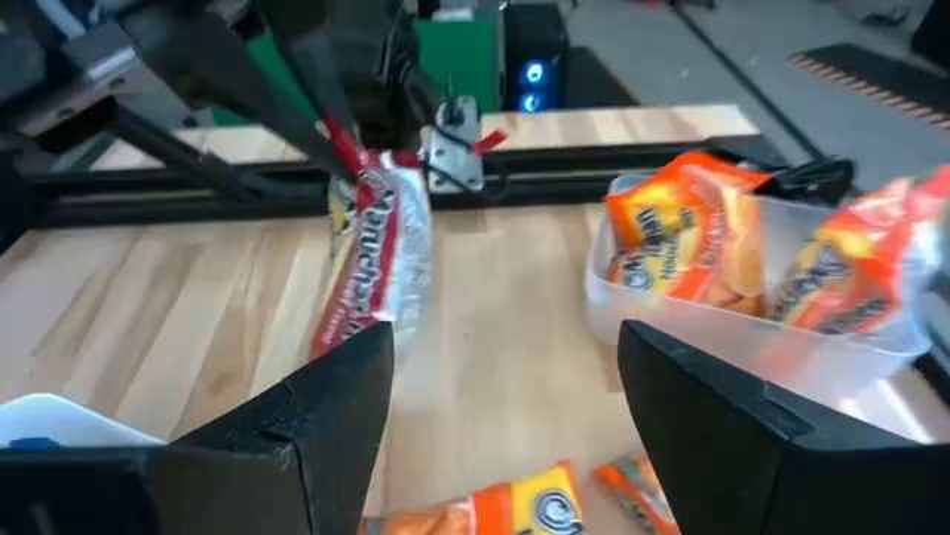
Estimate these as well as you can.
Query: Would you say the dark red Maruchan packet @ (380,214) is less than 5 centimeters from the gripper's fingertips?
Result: no
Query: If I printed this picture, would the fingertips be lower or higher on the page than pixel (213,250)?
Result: The fingertips are lower in the picture.
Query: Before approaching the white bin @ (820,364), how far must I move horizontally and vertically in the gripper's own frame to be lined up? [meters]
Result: The in-plane displacement from the gripper axis to the white bin @ (820,364) amounts to 0.199 meters to the right and 0.101 meters down.
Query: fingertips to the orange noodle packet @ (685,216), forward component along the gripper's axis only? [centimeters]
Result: 22.5 centimeters from the fingertips.
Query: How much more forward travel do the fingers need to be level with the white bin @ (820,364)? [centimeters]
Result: Estimated 15.6 centimeters.
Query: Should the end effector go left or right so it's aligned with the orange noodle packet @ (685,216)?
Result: The answer is right.
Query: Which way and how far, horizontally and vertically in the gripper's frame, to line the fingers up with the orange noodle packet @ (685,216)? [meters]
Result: To center the orange noodle packet @ (685,216) on the tool axis, the gripper moves 0.133 meters to the right and 0.027 meters down.
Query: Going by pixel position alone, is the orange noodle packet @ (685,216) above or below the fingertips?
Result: In the 2D image, the orange noodle packet @ (685,216) is above the fingertips.
